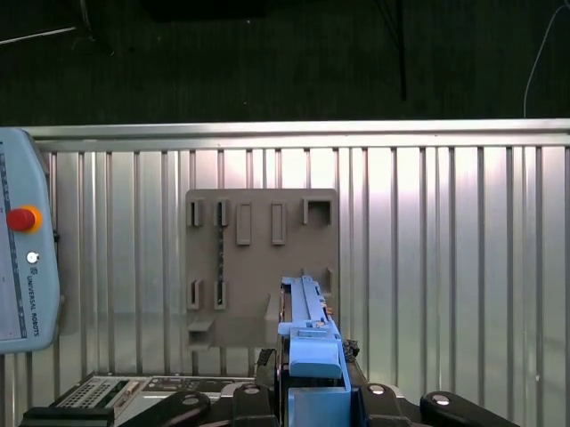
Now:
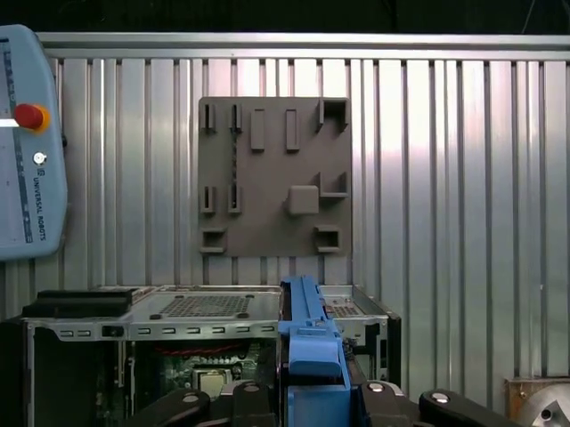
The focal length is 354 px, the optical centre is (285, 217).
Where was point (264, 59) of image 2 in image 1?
[251, 149]
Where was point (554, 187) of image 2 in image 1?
[551, 277]
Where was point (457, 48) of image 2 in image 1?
[450, 134]
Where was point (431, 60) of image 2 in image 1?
[422, 147]
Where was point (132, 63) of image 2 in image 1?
[121, 155]
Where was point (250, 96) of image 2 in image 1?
[237, 188]
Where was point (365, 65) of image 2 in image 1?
[354, 153]
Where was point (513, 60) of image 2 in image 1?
[508, 146]
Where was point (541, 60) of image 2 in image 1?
[538, 146]
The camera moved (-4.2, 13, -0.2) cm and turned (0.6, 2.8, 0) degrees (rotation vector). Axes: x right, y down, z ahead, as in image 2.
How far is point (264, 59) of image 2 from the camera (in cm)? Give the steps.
Same point in image 1: (251, 149)
Lens distortion: small
With the camera's turn undone = (251, 149) rotated by (-0.6, -2.8, 0) degrees = (234, 152)
Shift in y = 152 - 59 = 93 px
Pixels from centre = 152 - 217 = -65 px
Depth = (focal length * move down - pixels from centre * move ahead) / shift = (354 * 13 - (-65) * (-0.2)) / 93 = (4602 - 13) / 93 = 4589 / 93 = 49.3 cm
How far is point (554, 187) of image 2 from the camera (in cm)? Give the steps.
Same point in image 1: (551, 277)
Lens distortion: small
With the camera's turn undone = (551, 277) rotated by (-0.6, -2.8, 0) degrees = (525, 279)
Shift in y = 279 - 187 = 92 px
Pixels from centre = 279 - 217 = 62 px
Depth = (focal length * move down - pixels from centre * move ahead) / shift = (354 * 13 - 62 * (-0.2)) / 92 = (4602 - (-12.4)) / 92 = 4614.4 / 92 = 50.2 cm
